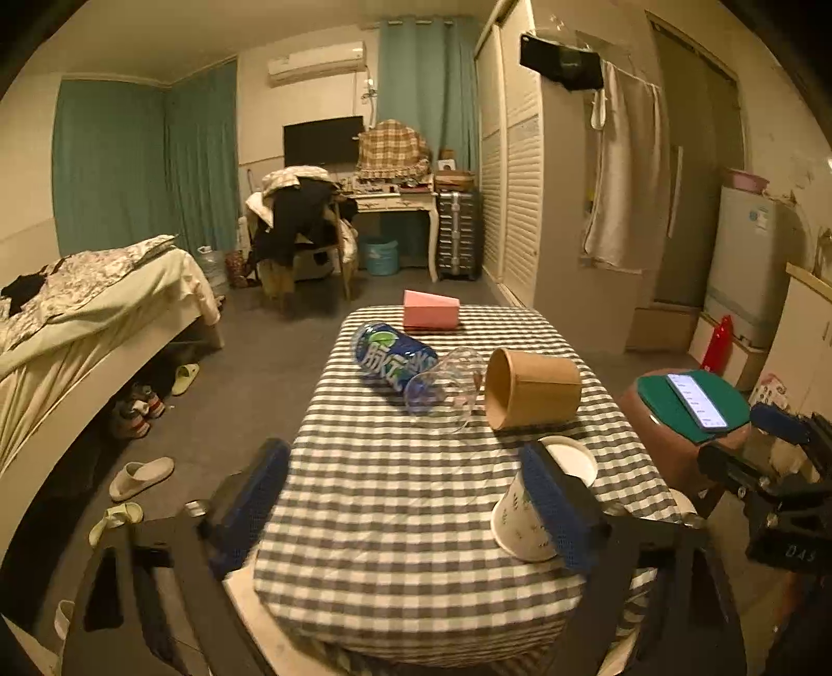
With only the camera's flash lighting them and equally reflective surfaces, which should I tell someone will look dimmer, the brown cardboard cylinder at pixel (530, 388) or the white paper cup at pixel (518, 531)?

the brown cardboard cylinder

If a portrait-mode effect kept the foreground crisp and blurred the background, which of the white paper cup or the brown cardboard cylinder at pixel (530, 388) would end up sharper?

the white paper cup

